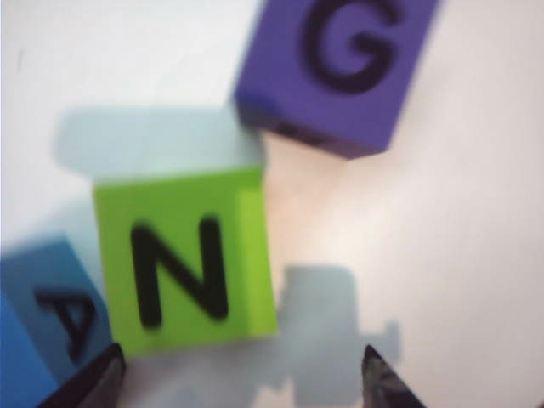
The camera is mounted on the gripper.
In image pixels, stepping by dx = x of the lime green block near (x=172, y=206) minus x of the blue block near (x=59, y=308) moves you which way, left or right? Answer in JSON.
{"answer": "right"}

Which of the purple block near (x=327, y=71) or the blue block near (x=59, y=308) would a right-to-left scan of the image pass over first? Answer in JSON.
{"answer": "the purple block"}

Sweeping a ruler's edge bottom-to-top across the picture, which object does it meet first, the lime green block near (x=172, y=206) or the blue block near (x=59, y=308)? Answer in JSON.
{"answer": "the blue block"}

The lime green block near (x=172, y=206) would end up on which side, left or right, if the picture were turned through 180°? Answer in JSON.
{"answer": "right"}

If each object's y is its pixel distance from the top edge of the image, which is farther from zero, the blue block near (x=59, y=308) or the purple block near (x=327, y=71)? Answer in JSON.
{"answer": "the blue block"}

